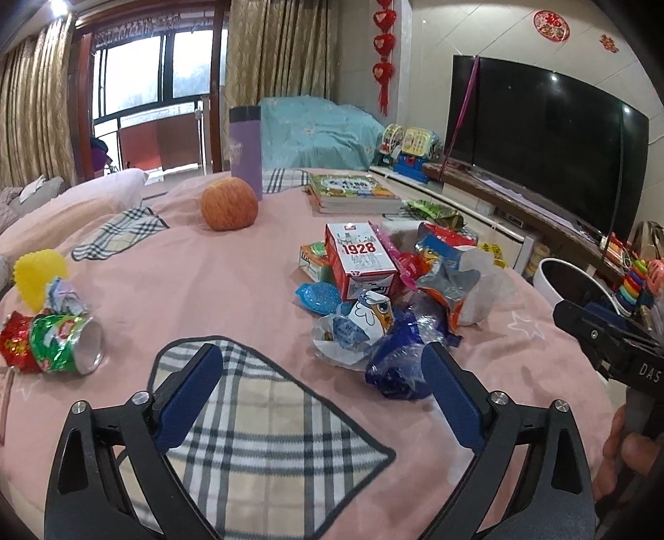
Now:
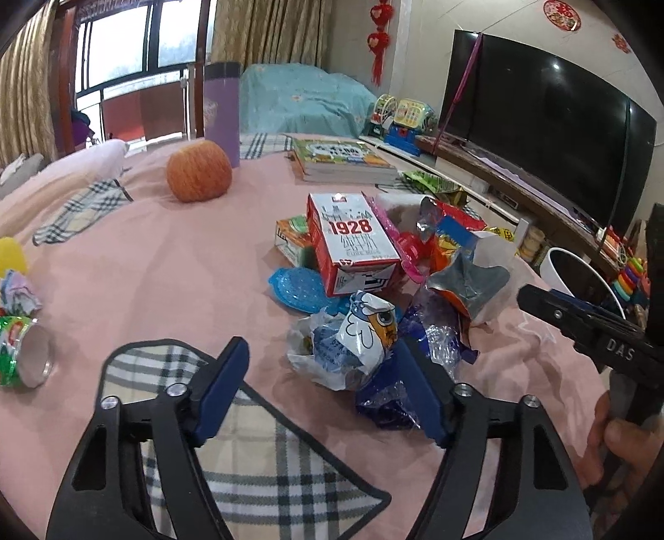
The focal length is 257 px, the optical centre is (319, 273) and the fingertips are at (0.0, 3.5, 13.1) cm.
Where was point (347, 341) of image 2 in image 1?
[356, 320]
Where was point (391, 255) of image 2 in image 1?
[390, 267]
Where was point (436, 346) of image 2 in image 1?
[426, 331]
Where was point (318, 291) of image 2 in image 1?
[335, 299]
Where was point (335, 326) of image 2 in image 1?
[348, 314]
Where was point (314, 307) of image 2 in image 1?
[333, 310]
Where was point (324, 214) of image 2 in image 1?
[338, 240]
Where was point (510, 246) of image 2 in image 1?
[490, 256]
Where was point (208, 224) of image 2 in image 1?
[241, 249]
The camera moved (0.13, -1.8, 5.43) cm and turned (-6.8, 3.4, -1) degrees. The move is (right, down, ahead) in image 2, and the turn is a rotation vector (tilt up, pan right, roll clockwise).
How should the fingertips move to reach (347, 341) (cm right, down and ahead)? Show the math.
Same point in image 1: (356, 320)
Lens distortion: small
Without the rotation = (356, 320) rotated by (6.8, -3.4, 1) degrees = (340, 289)
Parallax in y = 289 - 341 = -52 px
Pixels from centre = 289 - 273 = 16 px
Depth = (focal length * move down - pixels from centre * move ahead) / parallax = (257 * (-1.8) - 16 * 5.43) / (-52) = (-462.6 - 86.88) / (-52) = -549.48 / (-52) = 10.6 cm
Right of the camera = (x - centre x) * depth / focal length = (347 - 319) * 10.6 / 257 = 1.2 cm
Down from the camera = (y - centre y) * depth / focal length = (341 - 273) * 10.6 / 257 = 2.8 cm
Offset = (right, down, depth) - fingertips = (1.2, 2.8, 10.6) - (0.0, 3.5, 13.1) = (1.2, -0.7, -2.5) cm
Between the fingers? maybe
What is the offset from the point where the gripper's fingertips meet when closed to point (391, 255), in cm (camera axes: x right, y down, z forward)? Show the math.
Same point in image 1: (390, 267)
Lens distortion: small
Without the rotation = (390, 267) rotated by (6.8, -3.4, 1) degrees = (375, 238)
Parallax in y = 238 - 255 = -17 px
Pixels from centre = 238 - 273 = -35 px
Depth = (focal length * move down - pixels from centre * move ahead) / parallax = (257 * (-1.8) - (-35) * 5.43) / (-17) = (-462.6 - (-190.05)) / (-17) = -272.55 / (-17) = 16.0 cm
Right of the camera = (x - centre x) * depth / focal length = (391 - 319) * 16.0 / 257 = 4.5 cm
Down from the camera = (y - centre y) * depth / focal length = (255 - 273) * 16.0 / 257 = -1.1 cm
Offset = (right, down, depth) - fingertips = (4.5, -1.1, 16.0) - (0.0, 3.5, 13.1) = (4.5, -4.6, 2.9) cm
Between the fingers? no
